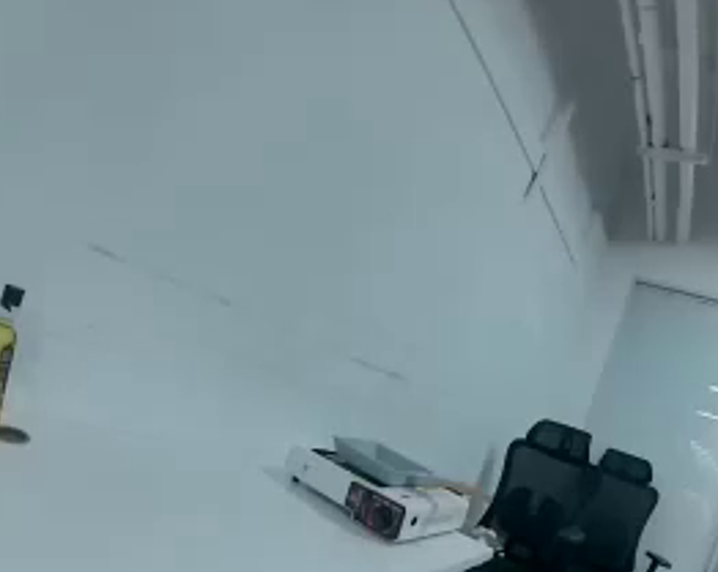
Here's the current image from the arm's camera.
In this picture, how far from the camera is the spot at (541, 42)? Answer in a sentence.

In camera coordinates, the spot at (541, 42) has a depth of 174.9cm.

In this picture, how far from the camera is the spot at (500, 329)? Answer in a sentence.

In camera coordinates, the spot at (500, 329) has a depth of 189.4cm.

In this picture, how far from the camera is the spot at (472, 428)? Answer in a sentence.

In camera coordinates, the spot at (472, 428) has a depth of 183.9cm.

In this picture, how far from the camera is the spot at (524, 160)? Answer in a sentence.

In camera coordinates, the spot at (524, 160) has a depth of 182.0cm.

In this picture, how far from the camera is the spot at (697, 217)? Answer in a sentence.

In camera coordinates, the spot at (697, 217) has a depth of 254.2cm.

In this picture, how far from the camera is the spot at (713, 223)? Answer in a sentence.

In camera coordinates, the spot at (713, 223) has a depth of 244.2cm.

